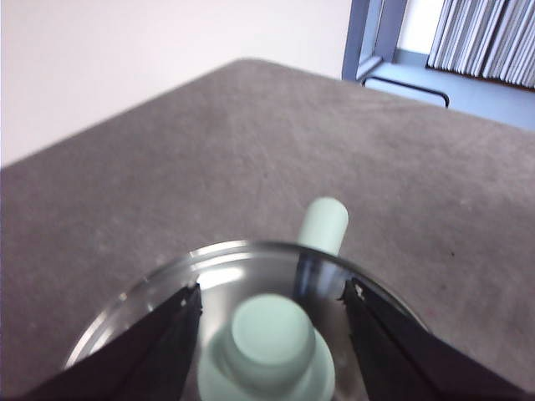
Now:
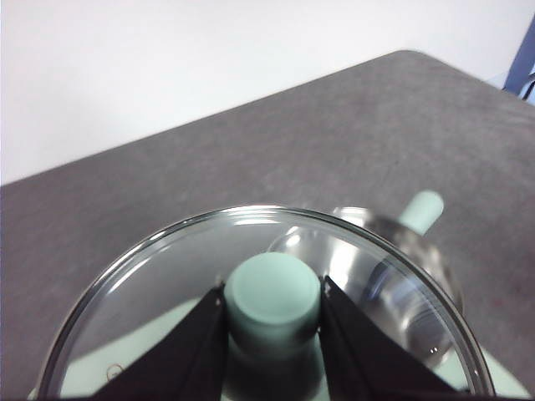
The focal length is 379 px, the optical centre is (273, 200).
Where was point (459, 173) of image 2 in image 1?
[335, 171]
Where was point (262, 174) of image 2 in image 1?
[91, 231]
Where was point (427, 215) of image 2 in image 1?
[327, 230]
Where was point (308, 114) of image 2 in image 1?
[145, 141]
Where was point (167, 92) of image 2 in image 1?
out of view
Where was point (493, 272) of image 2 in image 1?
[411, 275]
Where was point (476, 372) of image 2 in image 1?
moved
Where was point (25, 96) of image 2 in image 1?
out of view
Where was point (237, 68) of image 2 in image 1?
[25, 97]
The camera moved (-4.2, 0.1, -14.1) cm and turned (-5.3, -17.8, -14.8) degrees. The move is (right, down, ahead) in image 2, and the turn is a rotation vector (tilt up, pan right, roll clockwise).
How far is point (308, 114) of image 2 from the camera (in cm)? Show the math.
Same point in image 1: (145, 141)
Lens distortion: small
Without the rotation = (145, 141) rotated by (5.3, 17.8, 14.8) degrees = (288, 93)
Shift in y = 93 - 114 = -21 px
Pixels from centre = 93 - 200 = -107 px
Depth = (focal length × move down - pixels from centre × move ahead) / shift = (379 × 0.1 - (-107) × (-14.1)) / (-21) = (37.9 - 1508.7) / (-21) = -1470.8 / (-21) = 70.0 cm
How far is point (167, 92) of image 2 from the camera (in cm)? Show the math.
Same point in image 1: out of view, so can't triangulate
Depth by eye ≈ 62.0 cm
